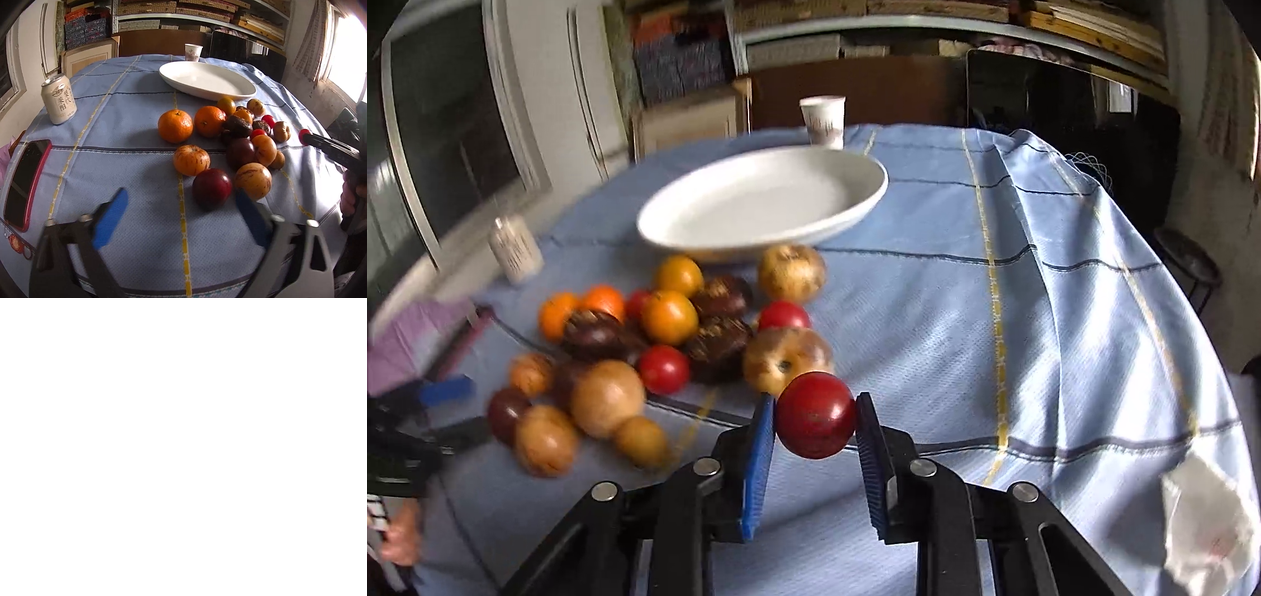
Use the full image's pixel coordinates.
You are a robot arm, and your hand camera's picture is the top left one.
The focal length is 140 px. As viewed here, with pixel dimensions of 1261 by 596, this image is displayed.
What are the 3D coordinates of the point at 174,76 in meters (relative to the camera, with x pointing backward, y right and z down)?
(-0.344, -0.018, -0.200)

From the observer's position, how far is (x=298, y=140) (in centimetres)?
24.6

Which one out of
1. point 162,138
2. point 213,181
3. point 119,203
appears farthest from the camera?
point 162,138

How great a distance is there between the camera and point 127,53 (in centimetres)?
102.5

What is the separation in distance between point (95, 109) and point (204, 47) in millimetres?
1320

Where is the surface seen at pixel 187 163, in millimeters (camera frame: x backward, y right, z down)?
(-143, 6, 12)

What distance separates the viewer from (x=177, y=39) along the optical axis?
1018mm

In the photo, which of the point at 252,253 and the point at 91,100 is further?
the point at 91,100

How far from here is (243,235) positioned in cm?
11.0

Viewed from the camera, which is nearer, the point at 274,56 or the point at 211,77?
the point at 211,77

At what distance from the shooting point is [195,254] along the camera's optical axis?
99 mm

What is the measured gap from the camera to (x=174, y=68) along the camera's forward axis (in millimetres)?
363

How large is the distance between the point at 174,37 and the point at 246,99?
1213 millimetres

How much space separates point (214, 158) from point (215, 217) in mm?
83

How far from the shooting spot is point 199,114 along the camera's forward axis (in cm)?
19.3

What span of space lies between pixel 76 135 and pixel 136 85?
200 millimetres

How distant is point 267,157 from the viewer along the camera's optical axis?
157 millimetres
